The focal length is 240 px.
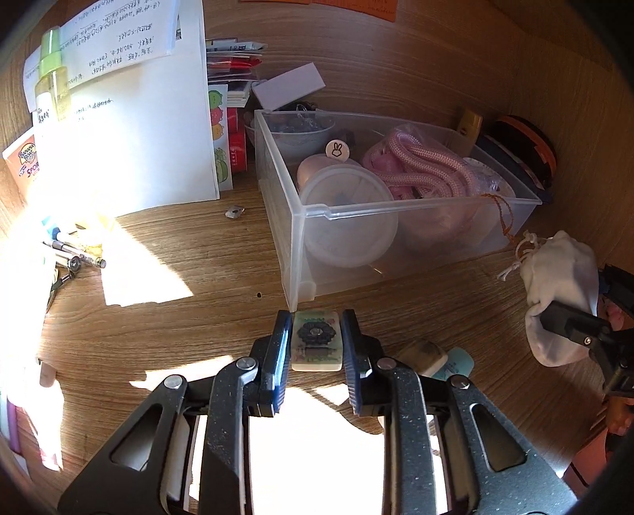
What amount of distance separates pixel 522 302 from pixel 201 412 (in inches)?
10.08

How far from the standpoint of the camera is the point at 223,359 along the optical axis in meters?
0.12

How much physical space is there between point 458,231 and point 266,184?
143 mm

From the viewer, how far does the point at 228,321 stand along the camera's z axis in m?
0.14

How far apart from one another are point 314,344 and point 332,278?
1.69 inches

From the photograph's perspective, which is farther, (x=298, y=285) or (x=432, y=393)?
(x=298, y=285)

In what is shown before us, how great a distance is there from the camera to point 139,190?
0.18m

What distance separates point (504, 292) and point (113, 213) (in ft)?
1.29

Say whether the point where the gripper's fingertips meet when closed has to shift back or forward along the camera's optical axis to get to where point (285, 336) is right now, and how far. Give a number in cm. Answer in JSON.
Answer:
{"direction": "back", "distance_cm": 3.3}

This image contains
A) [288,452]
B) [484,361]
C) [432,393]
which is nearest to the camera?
[432,393]

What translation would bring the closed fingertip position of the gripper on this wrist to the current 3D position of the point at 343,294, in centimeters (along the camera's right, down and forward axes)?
(1.8, -0.9, 3.1)

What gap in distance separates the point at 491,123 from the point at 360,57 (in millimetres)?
321

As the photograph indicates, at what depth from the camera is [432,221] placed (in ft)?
0.42

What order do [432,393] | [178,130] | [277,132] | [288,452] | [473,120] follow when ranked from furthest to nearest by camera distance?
[473,120] > [277,132] > [178,130] > [288,452] > [432,393]

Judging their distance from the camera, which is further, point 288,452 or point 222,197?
point 222,197

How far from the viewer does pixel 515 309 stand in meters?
0.16

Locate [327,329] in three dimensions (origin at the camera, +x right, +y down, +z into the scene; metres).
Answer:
(0.005, 0.036, 0.116)

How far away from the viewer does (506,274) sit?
0.615 ft

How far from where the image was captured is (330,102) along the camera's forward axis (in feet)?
0.95

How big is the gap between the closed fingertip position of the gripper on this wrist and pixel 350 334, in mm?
37

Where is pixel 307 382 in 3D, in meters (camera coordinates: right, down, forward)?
(-0.005, 0.069, 0.120)

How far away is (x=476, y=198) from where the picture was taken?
4.99 inches

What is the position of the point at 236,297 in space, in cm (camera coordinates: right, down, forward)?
(-5.2, 2.7, 15.1)

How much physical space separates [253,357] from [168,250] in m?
0.14

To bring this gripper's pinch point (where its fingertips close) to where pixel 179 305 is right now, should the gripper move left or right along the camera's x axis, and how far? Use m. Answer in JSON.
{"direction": "left", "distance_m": 0.091}

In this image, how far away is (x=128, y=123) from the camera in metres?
0.13

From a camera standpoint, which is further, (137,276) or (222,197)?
(222,197)
